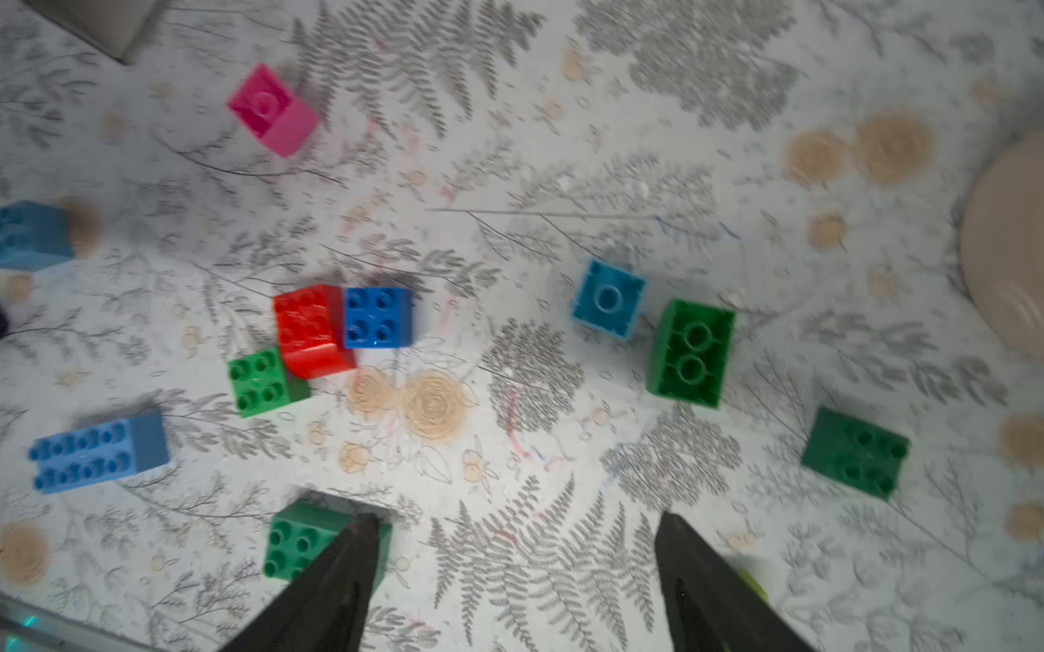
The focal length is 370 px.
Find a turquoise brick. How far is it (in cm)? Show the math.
Position in the image: (609, 299)
Opposite edges: (597, 329), (622, 269)
Span in the image = sqrt((622 - 597)^2 + (329 - 269)^2) = 65 px
Actual span ≈ 3.2 cm
Depth = focal length * actual span / span in the image = 370 * 3.2 / 65 = 18.2 cm
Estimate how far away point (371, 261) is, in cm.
22.3
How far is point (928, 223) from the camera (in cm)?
19.7
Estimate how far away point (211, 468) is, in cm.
23.0
